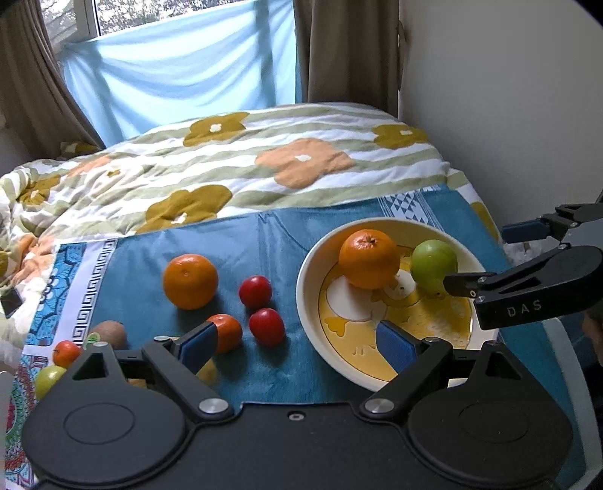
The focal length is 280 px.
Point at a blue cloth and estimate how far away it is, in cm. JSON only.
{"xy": [227, 58], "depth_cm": 114.9}
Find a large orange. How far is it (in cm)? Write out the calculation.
Location: (189, 278)
Edge pixels: (190, 253), (190, 309)
Size in pixels = 309 - 253 = 56 px
Actual size ≈ 5.6 cm
Distance from the camera = focal length × actual size / size in pixels = 280 × 5.6 / 56 = 28.0 cm
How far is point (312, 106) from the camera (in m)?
1.085
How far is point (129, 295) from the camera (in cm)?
29.5
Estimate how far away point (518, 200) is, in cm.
66.8
